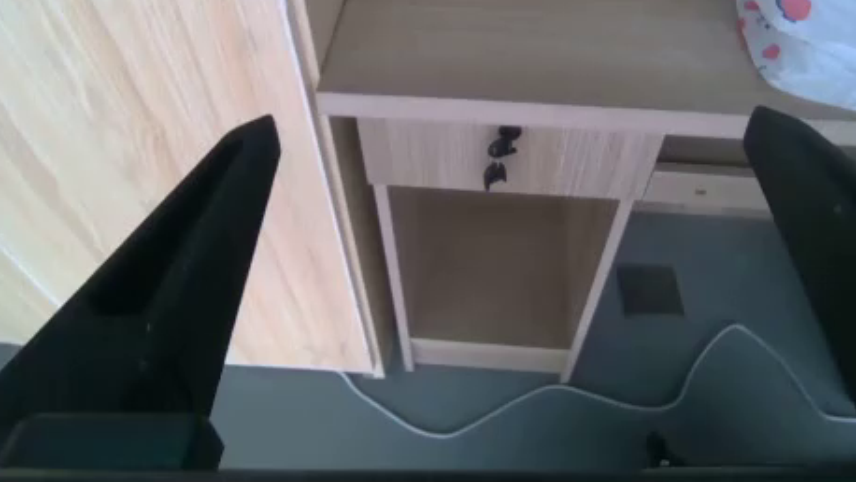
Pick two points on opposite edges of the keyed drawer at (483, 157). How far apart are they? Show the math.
Real size ≈ 28.1 cm
Edges: (363, 150), (652, 167)
Size in pixels = √((652 - 363)² + (167 - 150)²) = 289 px
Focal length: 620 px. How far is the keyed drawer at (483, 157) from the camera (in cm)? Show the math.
Depth = focal length · real size / size in pixels = 620 · 28.1 / 289 = 60.3 cm
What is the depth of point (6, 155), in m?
0.601
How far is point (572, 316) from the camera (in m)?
0.920
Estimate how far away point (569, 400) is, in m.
0.999
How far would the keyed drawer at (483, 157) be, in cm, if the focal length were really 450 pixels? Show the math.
Depth = focal length · real size / size in pixels = 450 · 28.1 / 289 = 43.8 cm
